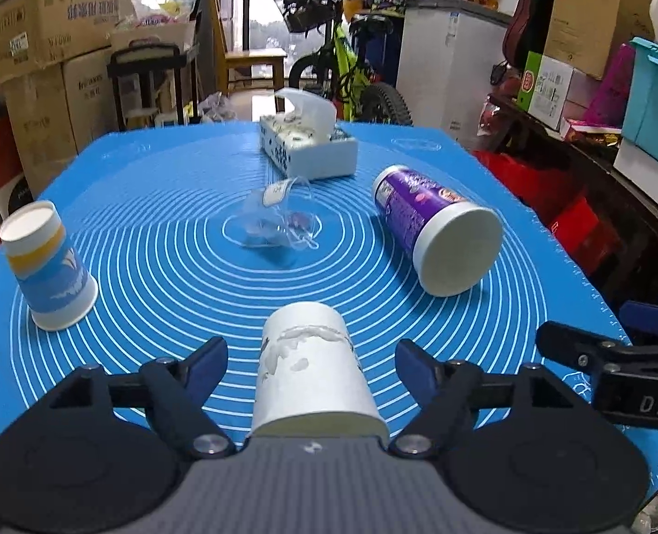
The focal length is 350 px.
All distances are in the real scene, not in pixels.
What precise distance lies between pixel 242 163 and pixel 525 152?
3.627 ft

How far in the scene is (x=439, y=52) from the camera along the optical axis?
3.992ft

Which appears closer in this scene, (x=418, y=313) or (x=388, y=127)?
(x=418, y=313)

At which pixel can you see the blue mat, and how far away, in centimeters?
(165, 182), 38.4 centimeters

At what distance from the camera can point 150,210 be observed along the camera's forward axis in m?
0.34

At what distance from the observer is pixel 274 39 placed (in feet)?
8.11

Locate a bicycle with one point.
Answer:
[350, 71]

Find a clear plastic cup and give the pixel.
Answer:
(278, 219)

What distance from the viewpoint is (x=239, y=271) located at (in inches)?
10.92

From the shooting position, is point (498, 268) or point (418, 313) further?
point (498, 268)

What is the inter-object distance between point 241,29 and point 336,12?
5.692 ft

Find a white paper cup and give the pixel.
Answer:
(313, 371)

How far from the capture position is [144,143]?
48.6cm

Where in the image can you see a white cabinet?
[447,62]

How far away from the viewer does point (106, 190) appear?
366mm

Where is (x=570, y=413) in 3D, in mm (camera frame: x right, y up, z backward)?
(55, -34, -59)

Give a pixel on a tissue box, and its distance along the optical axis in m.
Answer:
[308, 147], 0.372 m

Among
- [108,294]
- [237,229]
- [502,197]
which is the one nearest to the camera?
[108,294]

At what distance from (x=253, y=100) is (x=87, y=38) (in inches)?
69.34

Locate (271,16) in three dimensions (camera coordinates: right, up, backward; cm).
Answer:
(-45.8, 212.2, -232.7)

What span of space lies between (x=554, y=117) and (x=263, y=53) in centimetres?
152.2

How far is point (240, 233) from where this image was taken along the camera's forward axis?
0.32 metres

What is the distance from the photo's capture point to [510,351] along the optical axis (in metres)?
0.23
